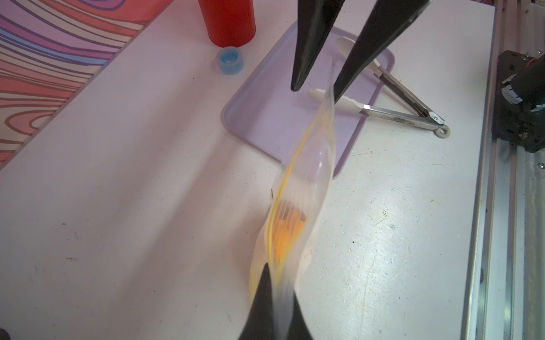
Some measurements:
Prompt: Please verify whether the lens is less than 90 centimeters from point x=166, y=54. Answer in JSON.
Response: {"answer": true}

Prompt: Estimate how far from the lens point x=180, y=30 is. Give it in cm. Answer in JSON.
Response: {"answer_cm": 43.5}

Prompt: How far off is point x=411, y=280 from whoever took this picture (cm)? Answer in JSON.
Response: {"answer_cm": 24.9}

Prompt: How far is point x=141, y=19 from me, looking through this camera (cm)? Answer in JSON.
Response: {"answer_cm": 44.8}

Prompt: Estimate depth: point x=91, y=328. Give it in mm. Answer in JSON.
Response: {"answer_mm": 236}

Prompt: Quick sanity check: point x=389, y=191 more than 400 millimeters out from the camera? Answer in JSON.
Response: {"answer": false}

